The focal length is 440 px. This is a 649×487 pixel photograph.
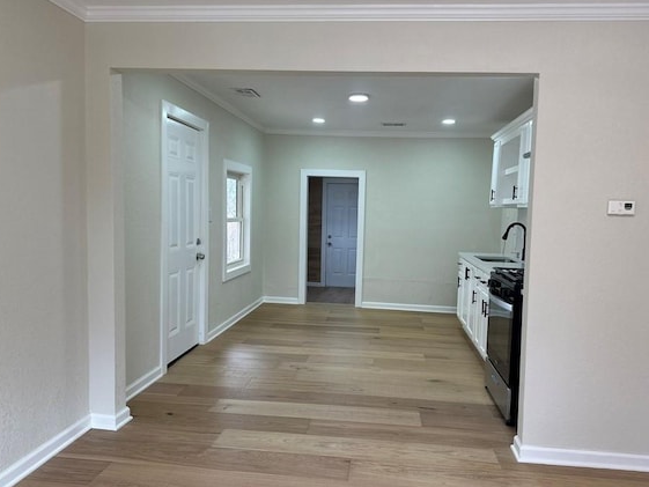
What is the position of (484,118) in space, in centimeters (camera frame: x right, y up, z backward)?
(182, 142, -501)

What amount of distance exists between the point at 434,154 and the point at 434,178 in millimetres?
334

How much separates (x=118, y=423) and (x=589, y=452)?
2803mm

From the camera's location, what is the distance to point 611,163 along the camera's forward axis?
234 cm

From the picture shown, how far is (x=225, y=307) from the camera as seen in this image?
5.07 meters

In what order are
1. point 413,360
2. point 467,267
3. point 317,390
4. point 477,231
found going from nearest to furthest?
1. point 317,390
2. point 413,360
3. point 467,267
4. point 477,231

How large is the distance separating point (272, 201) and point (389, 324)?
2481 mm

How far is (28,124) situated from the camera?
7.27 feet

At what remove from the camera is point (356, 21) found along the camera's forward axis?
2434 mm

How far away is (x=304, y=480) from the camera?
230cm

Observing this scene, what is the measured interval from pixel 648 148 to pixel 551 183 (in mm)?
520

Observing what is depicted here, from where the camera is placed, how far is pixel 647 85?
2.30 metres

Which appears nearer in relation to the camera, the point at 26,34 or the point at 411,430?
the point at 26,34

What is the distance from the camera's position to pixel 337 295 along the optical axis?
7.47m

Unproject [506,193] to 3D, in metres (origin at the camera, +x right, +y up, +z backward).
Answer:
(2.00, 0.55, -4.84)

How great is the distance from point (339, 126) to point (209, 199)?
2.22 meters

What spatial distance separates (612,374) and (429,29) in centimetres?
214

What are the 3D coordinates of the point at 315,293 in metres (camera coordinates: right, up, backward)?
(-0.16, -0.86, -7.66)

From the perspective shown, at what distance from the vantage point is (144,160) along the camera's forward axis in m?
3.30

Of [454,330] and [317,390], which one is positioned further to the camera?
[454,330]

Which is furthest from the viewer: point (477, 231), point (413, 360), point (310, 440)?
point (477, 231)

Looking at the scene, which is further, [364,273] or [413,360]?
[364,273]

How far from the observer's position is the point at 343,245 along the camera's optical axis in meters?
8.41
